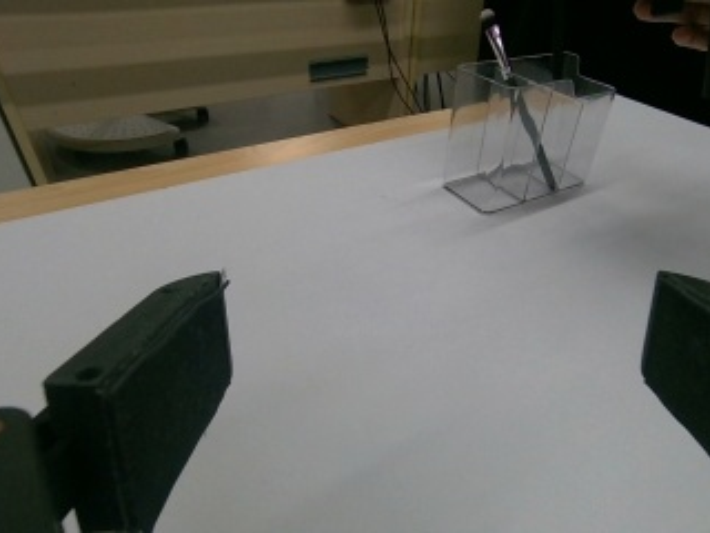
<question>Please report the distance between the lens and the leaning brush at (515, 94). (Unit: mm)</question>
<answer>I'd estimate 324 mm.</answer>
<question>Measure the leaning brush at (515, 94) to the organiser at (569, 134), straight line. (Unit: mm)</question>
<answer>I'd say 81 mm.</answer>
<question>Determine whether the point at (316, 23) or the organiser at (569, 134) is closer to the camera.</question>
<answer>It's the organiser at (569, 134).</answer>
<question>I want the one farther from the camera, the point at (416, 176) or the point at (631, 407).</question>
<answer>The point at (416, 176) is the more distant one.</answer>
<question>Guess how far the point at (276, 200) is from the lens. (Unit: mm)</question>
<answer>It's 393 mm away.</answer>
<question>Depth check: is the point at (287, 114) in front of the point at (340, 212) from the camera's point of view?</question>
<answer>nope</answer>
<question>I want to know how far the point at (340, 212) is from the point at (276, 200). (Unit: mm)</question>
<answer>~54 mm</answer>
